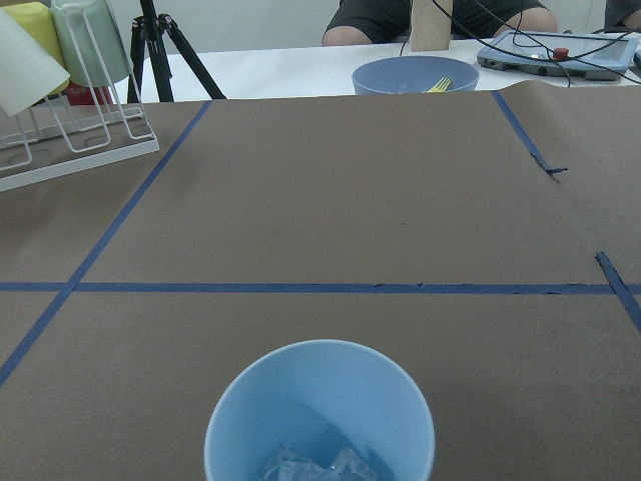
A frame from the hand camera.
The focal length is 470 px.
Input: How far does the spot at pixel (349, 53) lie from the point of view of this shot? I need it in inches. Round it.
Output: 46 inches
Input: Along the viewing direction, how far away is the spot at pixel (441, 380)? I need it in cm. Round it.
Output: 27 centimeters
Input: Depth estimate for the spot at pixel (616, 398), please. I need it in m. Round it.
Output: 0.25 meters
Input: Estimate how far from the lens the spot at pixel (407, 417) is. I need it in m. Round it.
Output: 0.17 meters
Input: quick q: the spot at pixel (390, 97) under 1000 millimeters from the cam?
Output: yes
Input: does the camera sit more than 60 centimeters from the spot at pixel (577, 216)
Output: no
